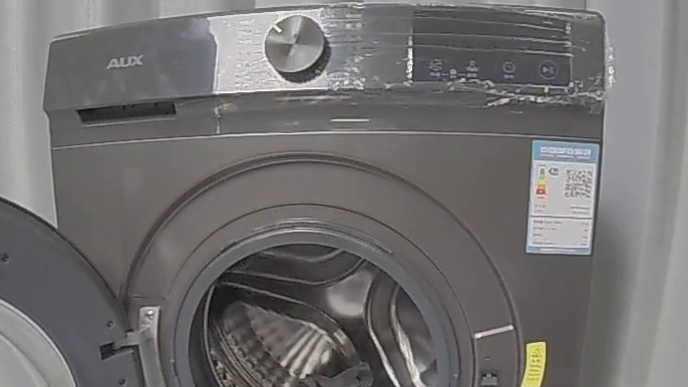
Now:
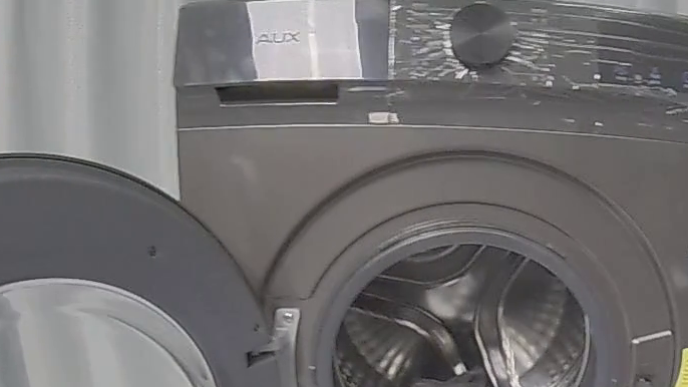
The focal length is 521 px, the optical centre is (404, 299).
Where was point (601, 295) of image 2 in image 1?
[433, 291]
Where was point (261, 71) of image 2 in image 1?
[111, 94]
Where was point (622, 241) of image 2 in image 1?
[452, 236]
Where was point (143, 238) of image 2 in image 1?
out of view
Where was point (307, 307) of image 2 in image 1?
[166, 305]
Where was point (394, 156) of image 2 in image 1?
[228, 165]
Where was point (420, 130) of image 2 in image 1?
[251, 139]
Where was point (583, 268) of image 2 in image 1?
[414, 264]
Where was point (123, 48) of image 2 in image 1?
hidden
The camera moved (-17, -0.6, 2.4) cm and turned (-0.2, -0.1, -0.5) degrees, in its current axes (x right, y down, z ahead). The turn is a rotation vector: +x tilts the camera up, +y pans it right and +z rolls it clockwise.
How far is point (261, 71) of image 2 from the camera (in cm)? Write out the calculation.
Same point in image 1: (111, 94)
Lens distortion: too large to triangulate
Depth by eye ≈ 45.7 cm
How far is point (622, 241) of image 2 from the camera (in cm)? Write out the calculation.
Same point in image 1: (452, 236)
Lens distortion: too large to triangulate
Depth by eye ≈ 50.0 cm
